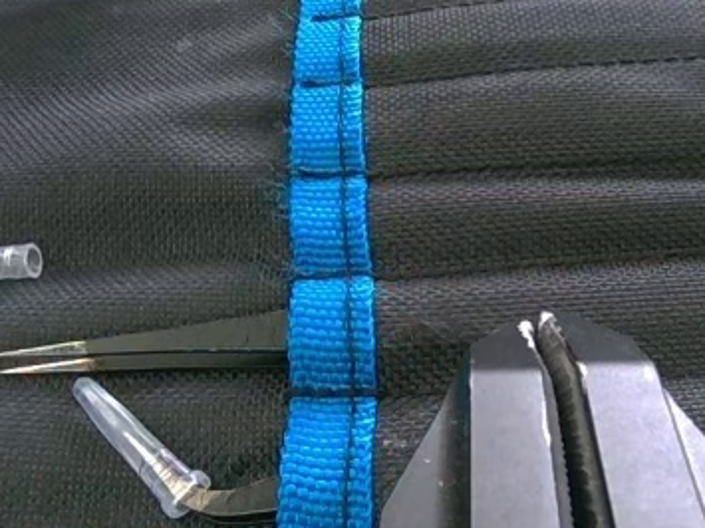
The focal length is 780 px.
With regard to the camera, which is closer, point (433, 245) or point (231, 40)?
point (433, 245)

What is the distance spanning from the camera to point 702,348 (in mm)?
102

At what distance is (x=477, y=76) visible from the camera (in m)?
0.133

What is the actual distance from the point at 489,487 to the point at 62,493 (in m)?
0.065

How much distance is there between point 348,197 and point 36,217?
51 mm

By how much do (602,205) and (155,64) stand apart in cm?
8.8

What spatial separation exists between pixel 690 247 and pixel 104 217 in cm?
9.1

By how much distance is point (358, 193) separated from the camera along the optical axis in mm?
121

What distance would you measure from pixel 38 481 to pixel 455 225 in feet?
0.217

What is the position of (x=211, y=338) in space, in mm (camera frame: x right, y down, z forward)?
(-20, 11, 114)

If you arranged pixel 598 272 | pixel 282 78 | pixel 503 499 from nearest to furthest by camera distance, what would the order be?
pixel 503 499
pixel 598 272
pixel 282 78

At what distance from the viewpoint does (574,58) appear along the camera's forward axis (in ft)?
0.434

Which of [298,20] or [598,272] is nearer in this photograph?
[598,272]

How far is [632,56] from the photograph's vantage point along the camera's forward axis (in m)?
0.131

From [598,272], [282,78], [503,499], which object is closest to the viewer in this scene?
[503,499]

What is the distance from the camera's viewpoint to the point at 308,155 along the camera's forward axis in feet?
0.415

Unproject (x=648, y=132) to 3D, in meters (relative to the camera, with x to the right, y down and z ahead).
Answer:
(0.047, -0.021, 0.121)

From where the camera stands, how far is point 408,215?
0.118 meters

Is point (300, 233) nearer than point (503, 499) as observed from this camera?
No

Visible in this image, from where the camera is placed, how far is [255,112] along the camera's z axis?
5.44 inches

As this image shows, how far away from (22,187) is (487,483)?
0.103 m

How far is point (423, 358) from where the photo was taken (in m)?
0.105

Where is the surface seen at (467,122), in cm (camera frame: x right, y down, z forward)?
(1.9, -2.3, 12.7)
